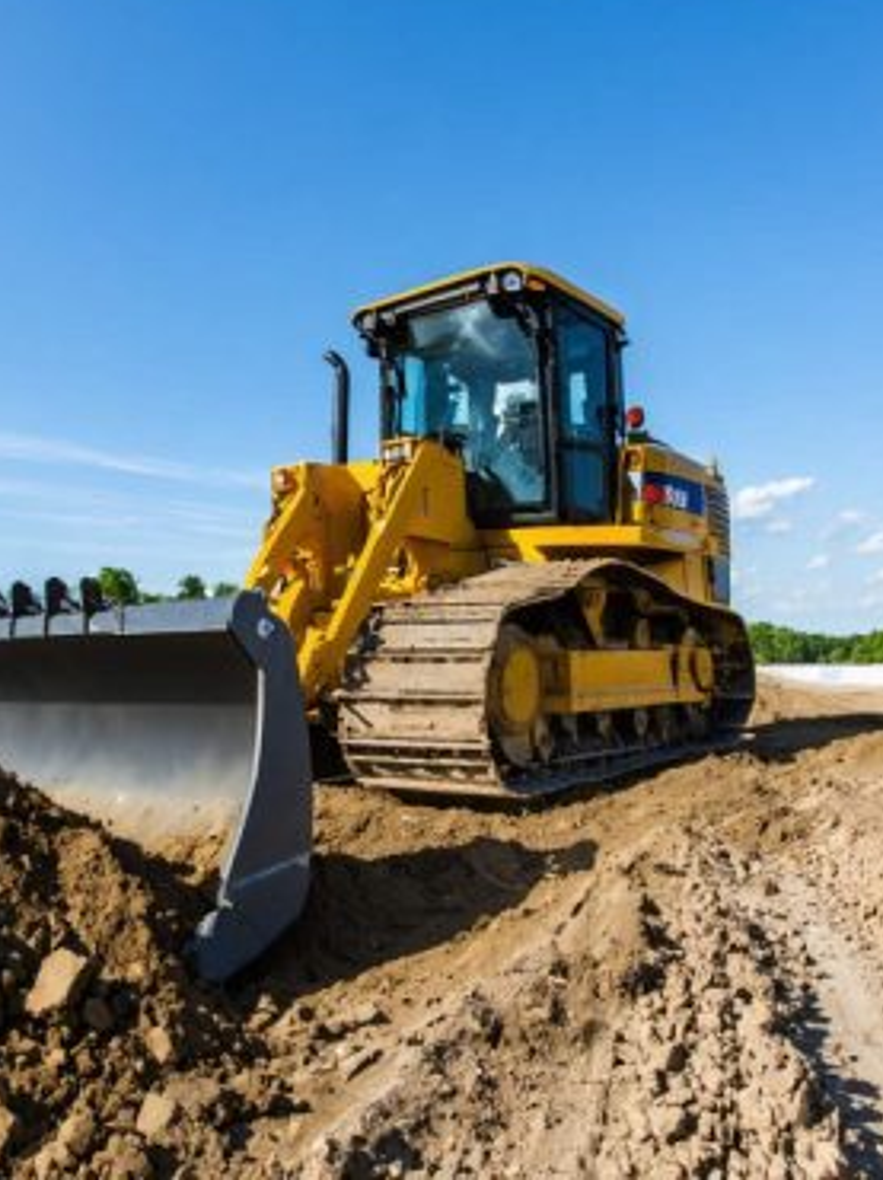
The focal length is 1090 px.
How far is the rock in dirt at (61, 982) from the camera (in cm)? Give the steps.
Edges: (69, 948), (37, 1017)
True span ≈ 18.4 cm
Apparent span = √((69 - 37)² + (1017 - 948)²) = 76 px
Depth = focal length × true span / apparent span = 1090 × 18.4 / 76 = 263.9 cm
